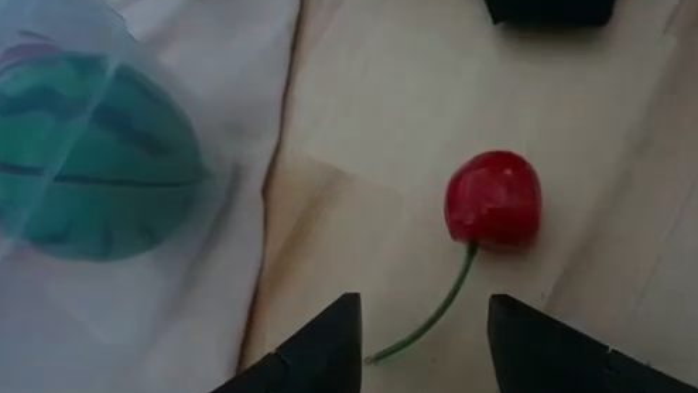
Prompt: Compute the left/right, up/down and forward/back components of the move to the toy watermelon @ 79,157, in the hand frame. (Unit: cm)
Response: Move the gripper 9.0 centimeters left, 3.5 centimeters up and 2.1 centimeters forward.

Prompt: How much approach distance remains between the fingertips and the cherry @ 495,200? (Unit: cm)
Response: 1.1 centimeters more.

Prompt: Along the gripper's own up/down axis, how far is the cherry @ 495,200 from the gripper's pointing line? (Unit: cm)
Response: About 2.7 centimeters up.

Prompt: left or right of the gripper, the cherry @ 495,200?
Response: Pretty sure it's right.

